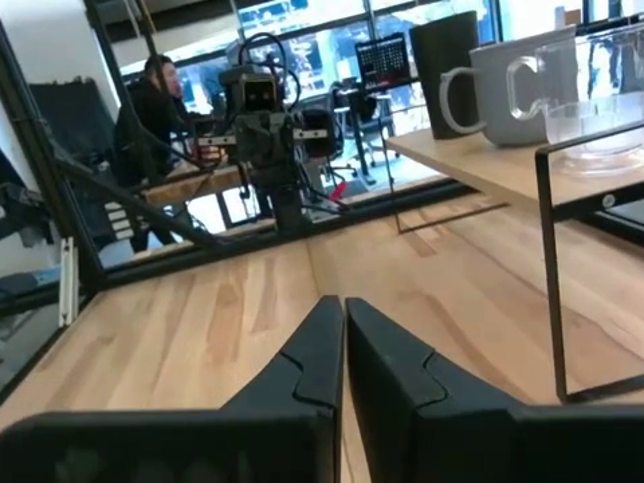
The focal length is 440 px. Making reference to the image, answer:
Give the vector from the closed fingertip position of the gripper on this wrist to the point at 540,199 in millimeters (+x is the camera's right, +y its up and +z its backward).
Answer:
(125, 44, -159)

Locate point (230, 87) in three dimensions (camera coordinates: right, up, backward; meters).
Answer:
(-0.125, 0.209, -0.588)

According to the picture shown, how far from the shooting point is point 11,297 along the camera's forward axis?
0.781 meters

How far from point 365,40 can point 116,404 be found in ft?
15.188

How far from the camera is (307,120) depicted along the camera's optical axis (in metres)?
0.605

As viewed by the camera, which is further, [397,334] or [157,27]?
[157,27]

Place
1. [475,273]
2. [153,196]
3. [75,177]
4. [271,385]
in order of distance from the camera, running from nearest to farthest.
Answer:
[271,385] → [475,273] → [75,177] → [153,196]

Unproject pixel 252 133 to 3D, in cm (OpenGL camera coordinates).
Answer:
(-8.9, 13.9, -55.9)

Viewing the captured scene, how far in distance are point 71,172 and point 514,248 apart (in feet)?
2.181

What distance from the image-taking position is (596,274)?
1.471 ft

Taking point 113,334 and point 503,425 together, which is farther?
point 113,334

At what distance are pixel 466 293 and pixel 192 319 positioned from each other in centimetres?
34.1

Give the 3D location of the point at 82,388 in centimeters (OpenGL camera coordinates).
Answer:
(-26.5, -16.3, -47.2)

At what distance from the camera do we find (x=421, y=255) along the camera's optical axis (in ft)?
1.934

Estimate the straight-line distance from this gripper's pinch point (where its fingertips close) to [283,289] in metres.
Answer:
0.488

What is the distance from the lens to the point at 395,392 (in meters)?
0.070

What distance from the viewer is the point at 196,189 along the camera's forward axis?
5.635 ft

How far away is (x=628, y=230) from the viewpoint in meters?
0.490

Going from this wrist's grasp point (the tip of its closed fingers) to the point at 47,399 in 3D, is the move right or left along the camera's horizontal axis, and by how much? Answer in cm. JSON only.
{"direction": "left", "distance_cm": 30.8}

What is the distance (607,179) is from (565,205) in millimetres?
41

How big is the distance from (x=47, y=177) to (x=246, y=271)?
0.350 meters

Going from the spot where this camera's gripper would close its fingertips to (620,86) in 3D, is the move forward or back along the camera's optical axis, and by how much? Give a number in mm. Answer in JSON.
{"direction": "forward", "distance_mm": 179}

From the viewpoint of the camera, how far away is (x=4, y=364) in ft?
1.886

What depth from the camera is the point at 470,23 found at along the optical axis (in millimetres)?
471

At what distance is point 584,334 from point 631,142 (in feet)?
0.553

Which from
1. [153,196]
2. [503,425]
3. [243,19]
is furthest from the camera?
[243,19]

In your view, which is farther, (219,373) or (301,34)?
(301,34)
